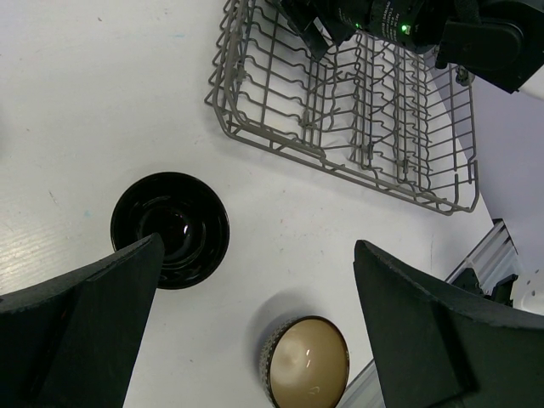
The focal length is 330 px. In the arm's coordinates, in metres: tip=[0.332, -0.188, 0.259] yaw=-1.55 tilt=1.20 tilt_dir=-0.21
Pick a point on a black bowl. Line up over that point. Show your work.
Black bowl: pixel (171, 204)
Where the gripper would land: (150, 270)
Error right in the picture ≈ 0.009 m
Error up in the picture ≈ 0.070 m
Picture right, in the arm's axes = (cos(yaw), sin(yaw)) = (cos(-1.55), sin(-1.55)) = (0.021, -1.000)
Picture up, in the arm's axes = (-sin(yaw), cos(yaw)) = (1.000, 0.021)
Move = error right · picture right + error up · picture up = 0.009 · (0.021, -1.000) + 0.070 · (1.000, 0.021) = (0.070, -0.008) m
Target = tip + move = (0.332, -0.188) + (0.070, -0.008) = (0.402, -0.196) m
Length of the move = √(0.070² + (-0.008)²) = 0.070 m
Lined up before the move (within 0.02 m)? 0.070 ≥ 0.02, so no
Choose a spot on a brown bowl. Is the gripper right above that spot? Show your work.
Brown bowl: pixel (304, 357)
Where the gripper would land: (150, 270)
Error right in the picture ≈ 0.195 m
Error up in the picture ≈ -0.099 m
Picture right, in the arm's axes = (cos(yaw), sin(yaw)) = (cos(-1.55), sin(-1.55)) = (0.021, -1.000)
Picture up, in the arm's axes = (-sin(yaw), cos(yaw)) = (1.000, 0.021)
Move = error right · picture right + error up · picture up = 0.195 · (0.021, -1.000) + (-0.099) · (1.000, 0.021) = (-0.095, -0.197) m
Target = tip + move = (0.332, -0.188) + (-0.095, -0.197) = (0.237, -0.385) m
Length of the move = √((-0.095)² + (-0.197)²) = 0.219 m
Lined up (within 0.02 m)? 0.219 ≥ 0.02, so no
